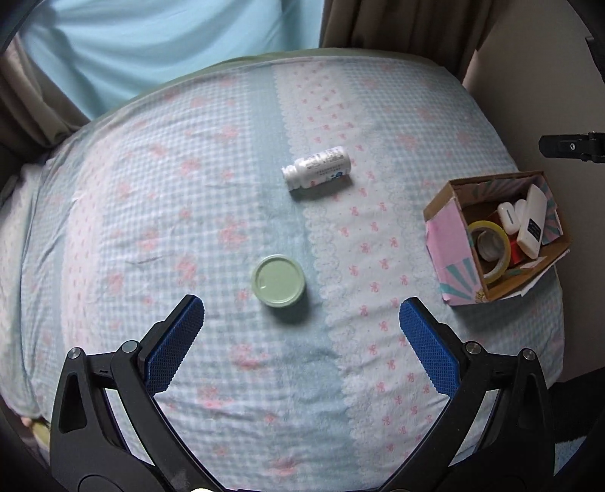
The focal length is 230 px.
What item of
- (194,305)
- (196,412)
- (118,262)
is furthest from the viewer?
(118,262)

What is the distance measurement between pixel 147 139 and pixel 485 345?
2.629 ft

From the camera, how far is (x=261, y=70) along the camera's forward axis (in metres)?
0.490

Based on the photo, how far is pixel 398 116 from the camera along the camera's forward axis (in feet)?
1.411

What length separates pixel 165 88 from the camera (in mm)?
473

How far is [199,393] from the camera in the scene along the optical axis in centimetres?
25.9

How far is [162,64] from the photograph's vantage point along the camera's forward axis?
2.000ft

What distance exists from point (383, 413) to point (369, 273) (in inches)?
8.55

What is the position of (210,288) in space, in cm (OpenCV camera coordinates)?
(-13.7, 8.4, 32.1)

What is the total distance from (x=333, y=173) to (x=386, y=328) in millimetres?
246

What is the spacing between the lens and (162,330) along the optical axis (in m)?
0.075

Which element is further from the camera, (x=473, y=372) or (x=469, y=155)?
(x=469, y=155)

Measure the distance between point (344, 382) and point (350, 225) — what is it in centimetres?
23.4

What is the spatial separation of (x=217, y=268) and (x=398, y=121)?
0.450 meters

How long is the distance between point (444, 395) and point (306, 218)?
0.365m

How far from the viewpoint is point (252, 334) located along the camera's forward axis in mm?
298

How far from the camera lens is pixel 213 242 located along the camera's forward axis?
0.346m

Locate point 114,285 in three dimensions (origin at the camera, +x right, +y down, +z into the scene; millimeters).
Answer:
(-344, 98, 316)

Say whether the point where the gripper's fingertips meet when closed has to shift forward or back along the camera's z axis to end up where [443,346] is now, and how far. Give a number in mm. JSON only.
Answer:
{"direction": "back", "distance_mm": 63}

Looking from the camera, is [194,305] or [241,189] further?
[241,189]

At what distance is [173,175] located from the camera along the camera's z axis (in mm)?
391

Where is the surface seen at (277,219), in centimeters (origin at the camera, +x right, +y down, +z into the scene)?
(-3.8, -2.0, 36.0)

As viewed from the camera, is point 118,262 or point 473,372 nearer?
point 473,372

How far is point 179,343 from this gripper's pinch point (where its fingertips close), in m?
0.073

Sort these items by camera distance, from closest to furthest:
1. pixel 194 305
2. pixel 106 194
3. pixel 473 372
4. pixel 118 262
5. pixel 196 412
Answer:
pixel 473 372 < pixel 194 305 < pixel 196 412 < pixel 118 262 < pixel 106 194

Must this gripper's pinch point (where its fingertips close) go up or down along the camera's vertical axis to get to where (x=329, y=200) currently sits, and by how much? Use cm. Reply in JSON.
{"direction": "up", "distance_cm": 8.5}

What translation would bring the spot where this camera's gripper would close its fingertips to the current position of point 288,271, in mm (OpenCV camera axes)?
(-17, 15, 163)
